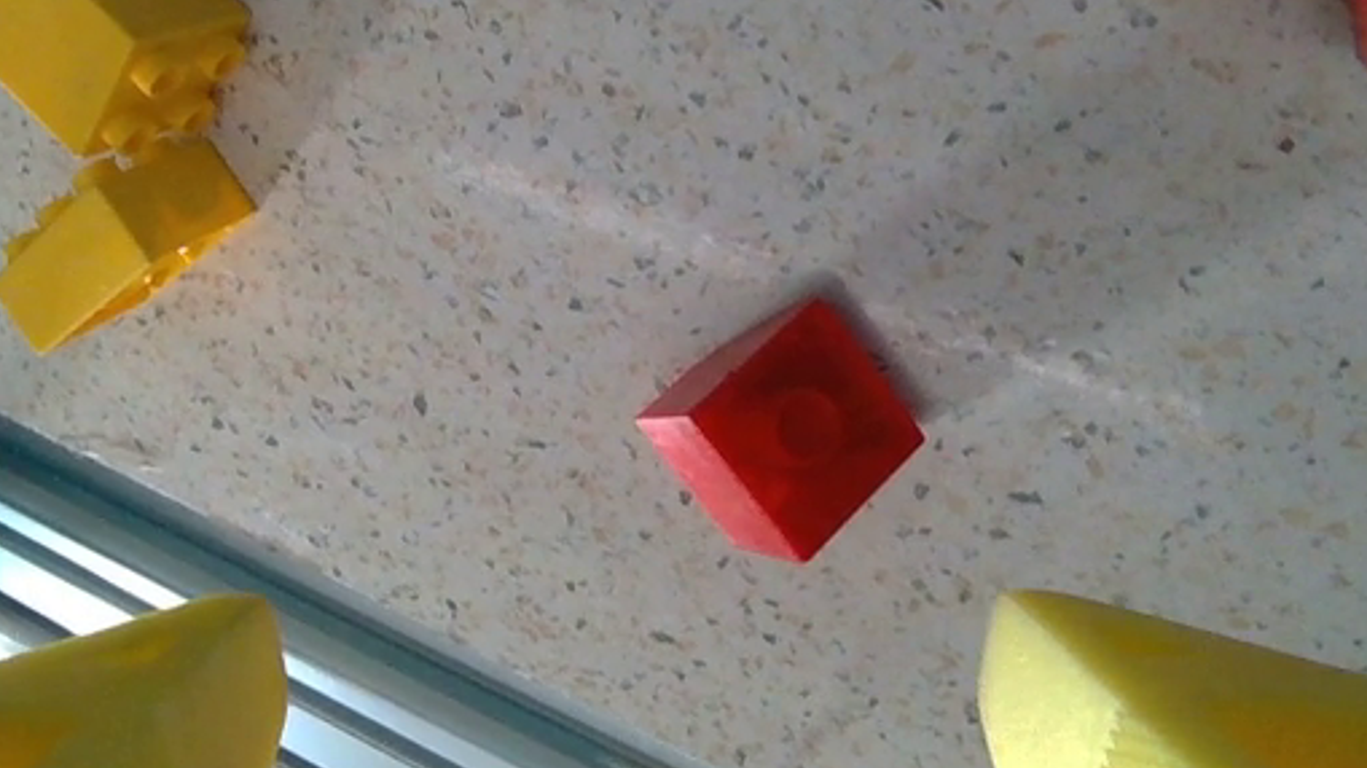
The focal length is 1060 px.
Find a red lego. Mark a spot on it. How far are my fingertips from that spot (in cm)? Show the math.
Where the fingertips would meet: at (629, 645), depth ≈ 9.3 cm
Red lego: at (785, 428), depth ≈ 17.6 cm
Forward = object depth − fingertip depth = 17.6 − 9.3 = 8.3 cm
Right of the fingertips ≈ 2.7 cm
Down from the fingertips ≈ -0.6 cm
Straight-line distance = √(forward² + right² + down²) = √(8.3² + 2.7² + (-0.6)²) = 8.7 cm
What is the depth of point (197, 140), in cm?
22.5
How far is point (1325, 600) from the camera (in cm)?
17.1
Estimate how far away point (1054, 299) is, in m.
0.171
